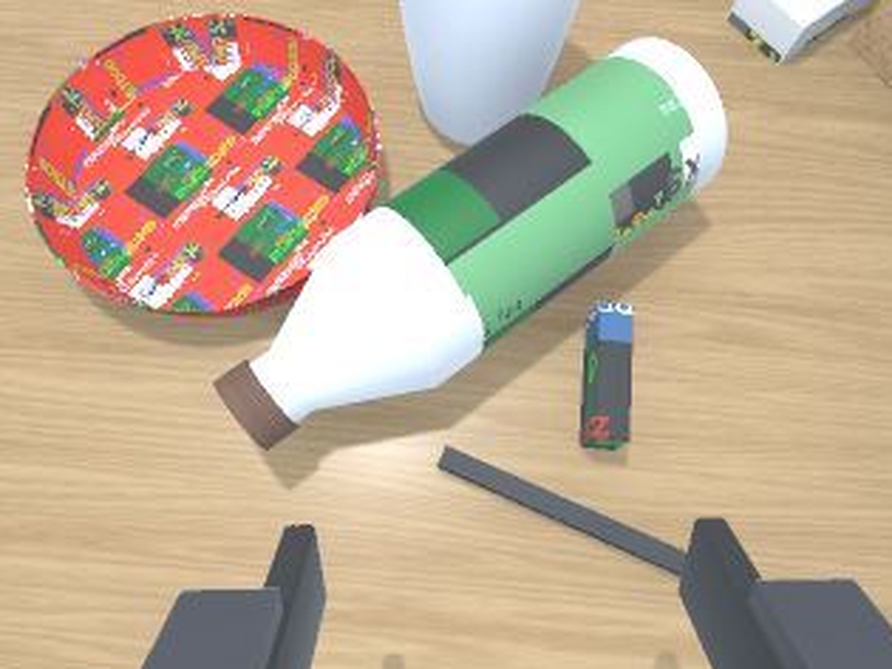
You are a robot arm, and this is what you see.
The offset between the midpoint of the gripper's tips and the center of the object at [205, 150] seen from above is 8 inches.
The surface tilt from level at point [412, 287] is 17°.
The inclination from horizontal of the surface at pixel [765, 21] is 90°.
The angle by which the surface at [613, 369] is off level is 2°.
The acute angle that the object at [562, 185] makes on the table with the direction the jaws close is 37°.
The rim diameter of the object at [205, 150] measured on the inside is 6 inches.
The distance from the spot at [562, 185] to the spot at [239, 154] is 6 inches.
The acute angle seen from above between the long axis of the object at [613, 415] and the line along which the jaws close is 83°.
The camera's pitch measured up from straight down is 20°.
